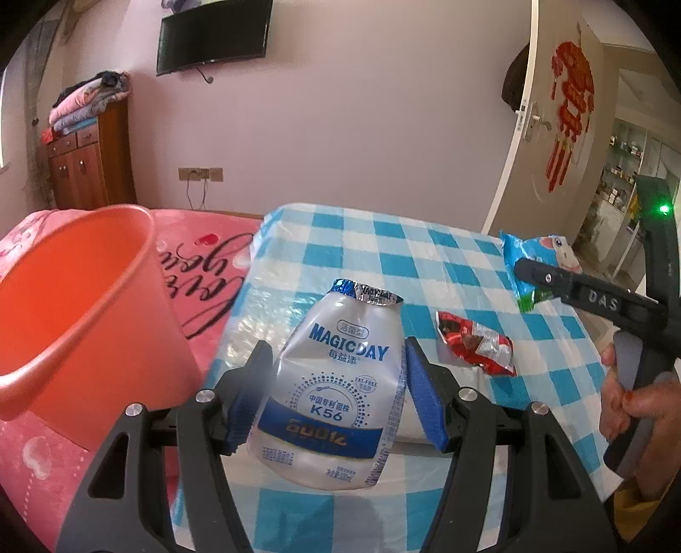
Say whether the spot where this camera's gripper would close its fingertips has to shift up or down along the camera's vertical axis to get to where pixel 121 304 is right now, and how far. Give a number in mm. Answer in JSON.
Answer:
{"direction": "up", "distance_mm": 20}

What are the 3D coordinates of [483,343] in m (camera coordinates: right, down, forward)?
(0.164, 0.074, 0.253)

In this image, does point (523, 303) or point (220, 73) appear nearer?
point (523, 303)

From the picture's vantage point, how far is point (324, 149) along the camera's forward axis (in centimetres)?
131.5

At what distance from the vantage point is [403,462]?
172 mm

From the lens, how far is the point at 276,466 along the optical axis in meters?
0.081

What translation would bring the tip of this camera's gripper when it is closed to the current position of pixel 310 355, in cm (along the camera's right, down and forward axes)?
(-1.1, -0.3, -2.7)

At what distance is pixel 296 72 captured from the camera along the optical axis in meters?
1.040

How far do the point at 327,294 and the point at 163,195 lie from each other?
1954 millimetres

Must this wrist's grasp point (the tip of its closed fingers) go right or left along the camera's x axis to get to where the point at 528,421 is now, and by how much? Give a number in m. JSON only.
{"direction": "right", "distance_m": 0.061}

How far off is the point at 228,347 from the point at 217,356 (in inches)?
0.62

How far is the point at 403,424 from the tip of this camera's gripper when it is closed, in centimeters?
11.3

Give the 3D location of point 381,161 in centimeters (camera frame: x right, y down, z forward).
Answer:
(25.0, -64.5, 133.5)

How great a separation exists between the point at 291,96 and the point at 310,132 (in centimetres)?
24.2

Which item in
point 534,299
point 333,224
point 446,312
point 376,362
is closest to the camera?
point 376,362

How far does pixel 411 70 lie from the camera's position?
988 mm

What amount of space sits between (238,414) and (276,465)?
3.0 cm

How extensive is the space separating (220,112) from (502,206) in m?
1.577

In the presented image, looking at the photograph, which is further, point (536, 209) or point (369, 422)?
point (536, 209)

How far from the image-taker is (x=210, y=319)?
388 mm

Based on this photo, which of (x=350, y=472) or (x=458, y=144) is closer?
(x=350, y=472)

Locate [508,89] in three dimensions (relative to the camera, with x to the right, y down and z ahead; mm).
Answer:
(907, -998, 874)

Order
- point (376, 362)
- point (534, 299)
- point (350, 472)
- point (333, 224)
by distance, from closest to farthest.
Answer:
point (350, 472) → point (376, 362) → point (534, 299) → point (333, 224)

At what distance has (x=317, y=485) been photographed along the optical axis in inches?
3.05

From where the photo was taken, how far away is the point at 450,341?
0.256 metres

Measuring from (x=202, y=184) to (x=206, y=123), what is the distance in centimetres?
41.3

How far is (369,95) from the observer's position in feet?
3.629
